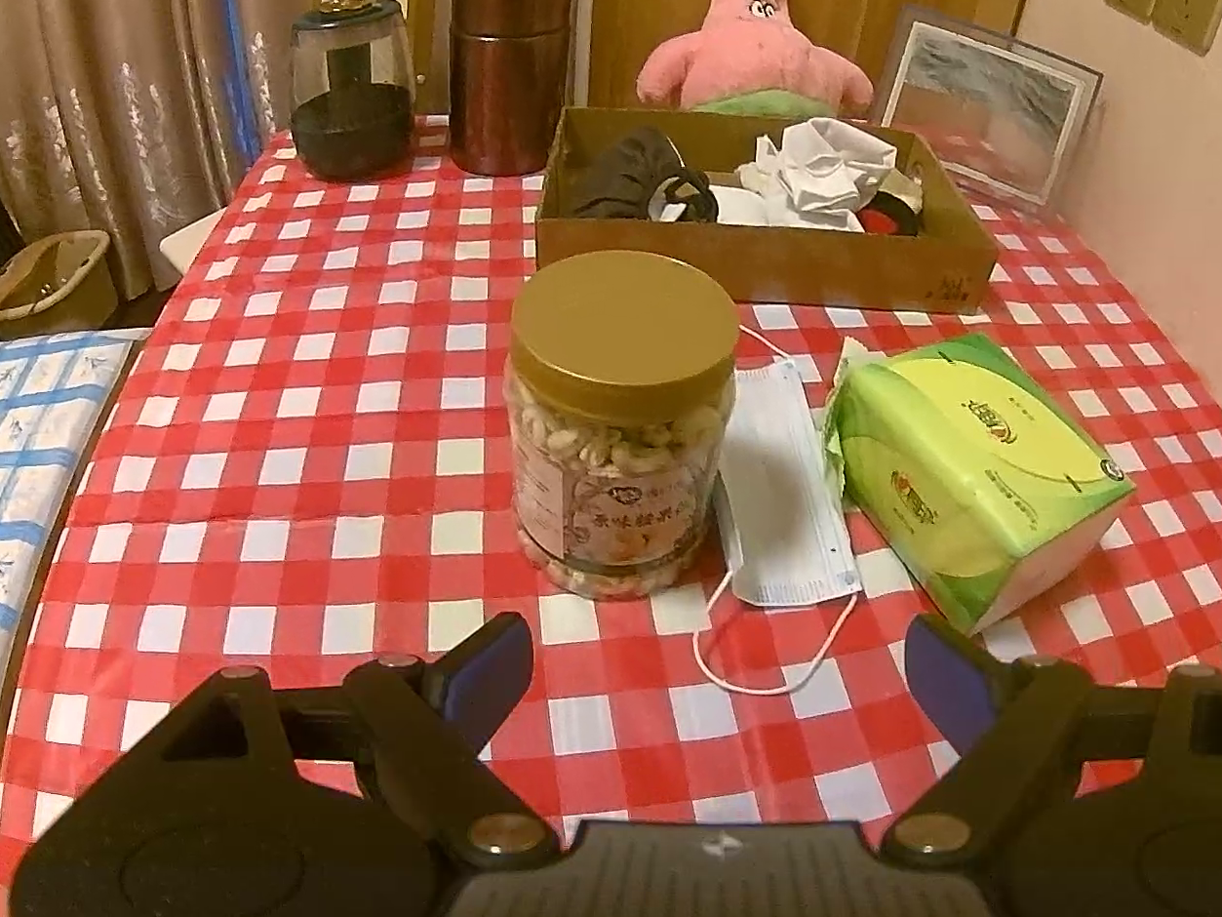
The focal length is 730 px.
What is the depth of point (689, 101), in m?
0.62
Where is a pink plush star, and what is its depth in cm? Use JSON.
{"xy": [755, 46], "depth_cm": 58.9}
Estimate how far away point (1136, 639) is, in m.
0.35
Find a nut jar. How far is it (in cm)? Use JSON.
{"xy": [615, 426], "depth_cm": 27.0}
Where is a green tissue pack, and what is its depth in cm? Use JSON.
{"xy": [974, 485], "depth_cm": 30.8}
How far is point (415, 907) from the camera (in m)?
0.05
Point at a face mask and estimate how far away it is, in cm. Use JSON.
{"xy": [789, 495], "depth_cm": 39.2}
